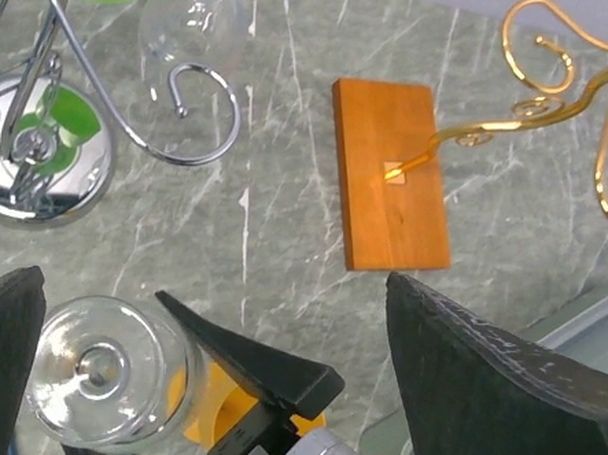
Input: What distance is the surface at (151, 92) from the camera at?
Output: It's 58.8 centimeters away.
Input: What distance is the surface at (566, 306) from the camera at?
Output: It's 73.4 centimeters away.
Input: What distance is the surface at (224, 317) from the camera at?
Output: It's 58.0 centimeters away.
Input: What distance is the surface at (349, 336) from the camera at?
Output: It's 63.4 centimeters away.
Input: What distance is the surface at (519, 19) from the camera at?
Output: It's 81.5 centimeters away.
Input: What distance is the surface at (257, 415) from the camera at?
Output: It's 28.5 centimeters away.
